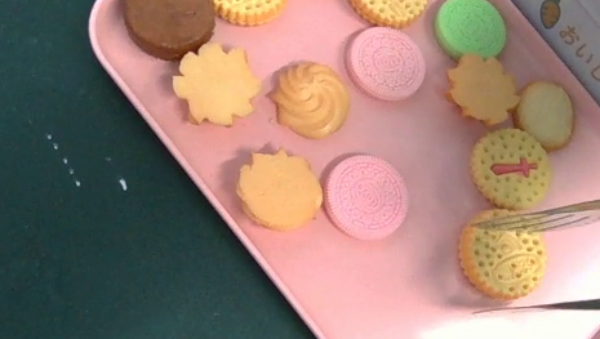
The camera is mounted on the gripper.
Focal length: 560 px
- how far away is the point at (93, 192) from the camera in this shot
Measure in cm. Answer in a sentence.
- Measured from the camera, the point at (93, 192) is 26.4 centimetres away.
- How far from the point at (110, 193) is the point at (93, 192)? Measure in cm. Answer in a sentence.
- Taking depth into account, the point at (93, 192) and the point at (110, 193) are 0.8 centimetres apart.
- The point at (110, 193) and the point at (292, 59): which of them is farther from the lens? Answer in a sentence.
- Of the two, the point at (110, 193) and the point at (292, 59), the farther is the point at (292, 59).
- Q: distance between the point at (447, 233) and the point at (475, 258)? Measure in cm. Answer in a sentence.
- A straight line from the point at (447, 233) to the point at (475, 258) would be 2.1 centimetres long.
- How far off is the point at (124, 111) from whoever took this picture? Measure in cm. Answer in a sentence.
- The camera is separated from the point at (124, 111) by 28.1 centimetres.
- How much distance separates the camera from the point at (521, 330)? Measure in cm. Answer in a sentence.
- The camera sees the point at (521, 330) at a depth of 28.6 centimetres.
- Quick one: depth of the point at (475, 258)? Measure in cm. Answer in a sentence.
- The estimated depth of the point at (475, 258) from the camera is 28.2 centimetres.
